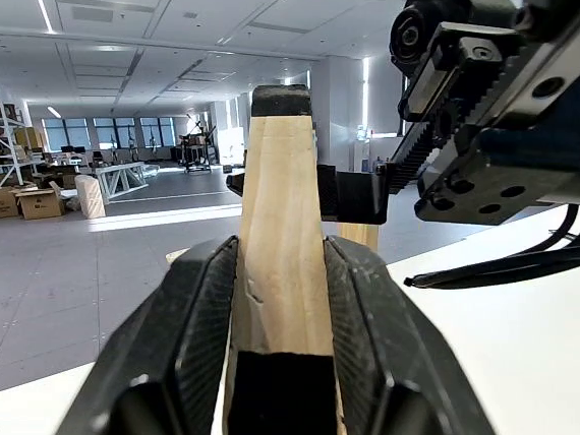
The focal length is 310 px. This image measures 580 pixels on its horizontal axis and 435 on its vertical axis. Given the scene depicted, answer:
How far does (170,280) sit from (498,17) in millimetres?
146

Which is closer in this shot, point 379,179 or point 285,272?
point 285,272

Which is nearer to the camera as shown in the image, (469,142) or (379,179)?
(469,142)

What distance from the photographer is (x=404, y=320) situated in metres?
0.06

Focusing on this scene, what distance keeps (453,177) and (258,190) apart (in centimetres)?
6.4

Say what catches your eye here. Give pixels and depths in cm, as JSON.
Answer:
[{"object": "black cap", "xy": [281, 103], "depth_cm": 12.8}]

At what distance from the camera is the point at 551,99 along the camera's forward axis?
85 mm

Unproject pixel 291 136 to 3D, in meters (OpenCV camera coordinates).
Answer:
(0.001, -0.031, 0.121)

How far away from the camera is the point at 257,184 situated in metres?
0.11

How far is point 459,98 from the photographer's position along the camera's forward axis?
113mm

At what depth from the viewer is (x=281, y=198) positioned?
107mm

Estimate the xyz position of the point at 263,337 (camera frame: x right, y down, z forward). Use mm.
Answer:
(-8, 34, 84)

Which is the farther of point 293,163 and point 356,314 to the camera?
point 293,163

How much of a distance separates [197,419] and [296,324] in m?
0.03

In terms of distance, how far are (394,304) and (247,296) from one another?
0.04 metres

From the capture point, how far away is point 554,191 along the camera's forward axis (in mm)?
107

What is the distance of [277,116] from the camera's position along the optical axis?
0.12 metres

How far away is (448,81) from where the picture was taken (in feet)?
0.38
